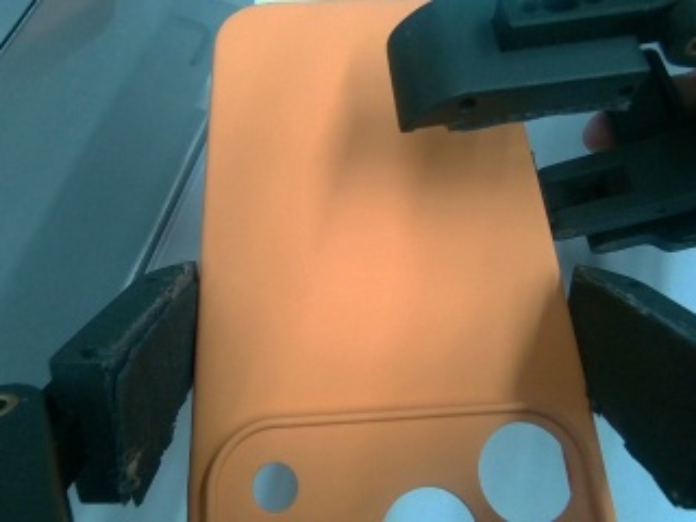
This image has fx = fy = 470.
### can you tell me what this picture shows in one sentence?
a close-up of a flat orange phone case with round cutouts, sitting between the dark jaws of a gripper over a pale bluish-grey background.

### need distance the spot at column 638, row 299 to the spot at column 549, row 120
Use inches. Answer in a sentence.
The 3D distance between the spot at column 638, row 299 and the spot at column 549, row 120 comes to 6.2in.

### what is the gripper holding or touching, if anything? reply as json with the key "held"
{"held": "orange phone case"}

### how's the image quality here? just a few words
a bit soft and grainy

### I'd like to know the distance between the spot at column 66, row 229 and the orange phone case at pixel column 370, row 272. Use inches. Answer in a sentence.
The segment joining the spot at column 66, row 229 and the orange phone case at pixel column 370, row 272 has a length of 5.3in.

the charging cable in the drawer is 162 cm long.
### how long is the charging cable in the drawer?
the charging cable is 162 cm long.

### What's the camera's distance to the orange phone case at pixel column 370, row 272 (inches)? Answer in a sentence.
Measured from the camera, the orange phone case at pixel column 370, row 272 is 3.4in away.

